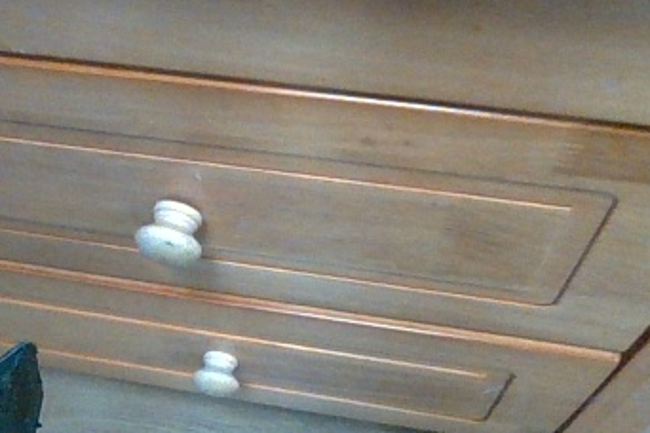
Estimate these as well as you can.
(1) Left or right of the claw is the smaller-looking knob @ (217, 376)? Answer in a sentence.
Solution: In the photo, the smaller-looking knob @ (217, 376) is found to the left of the gripper.
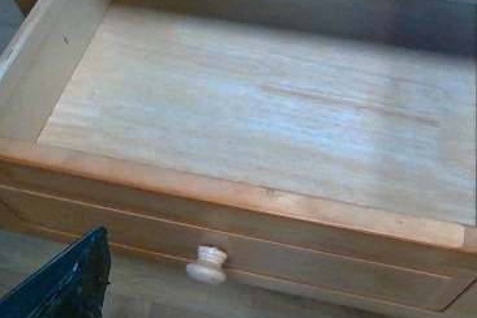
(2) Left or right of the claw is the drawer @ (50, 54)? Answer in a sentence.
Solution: In the photo, the drawer @ (50, 54) is found to the left of the gripper.
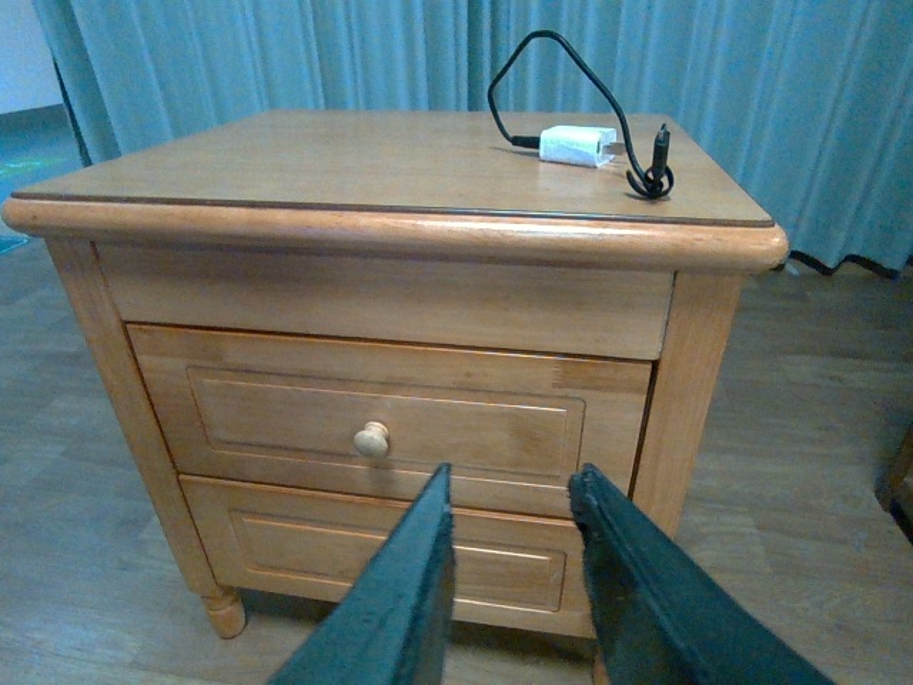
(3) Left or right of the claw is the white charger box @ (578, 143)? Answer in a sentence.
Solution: In the photo, the white charger box @ (578, 143) is found to the right of the gripper.
